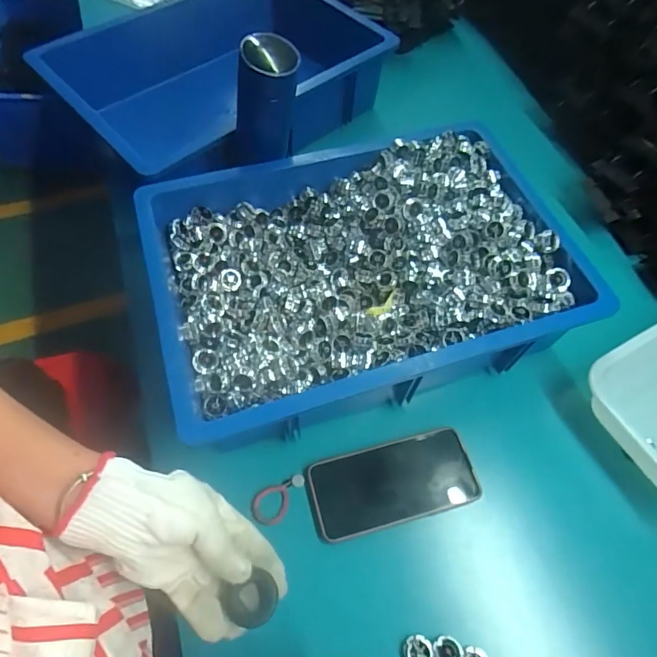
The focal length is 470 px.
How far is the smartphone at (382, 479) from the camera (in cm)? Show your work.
Opposite edges: (309, 506), (471, 463)
Physical size across the line of sight ≈ 17.2 cm
Size in pixels = √((471 - 309)² + (506 - 463)²) = 168 px
Distance from the camera = focal length × physical size / size in pixels = 470 × 17.2 / 168 = 48.1 cm
